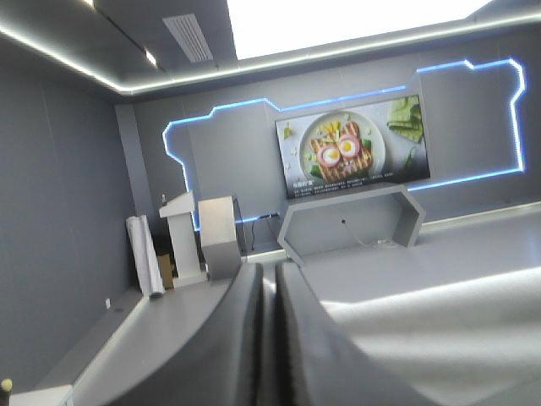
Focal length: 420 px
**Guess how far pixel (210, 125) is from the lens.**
5751 mm

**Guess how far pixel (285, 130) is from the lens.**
5720 mm

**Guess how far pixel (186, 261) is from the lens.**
5606 mm

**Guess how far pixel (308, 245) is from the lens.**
5552 mm

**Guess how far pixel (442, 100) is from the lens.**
5694 mm

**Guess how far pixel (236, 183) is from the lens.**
5789 mm

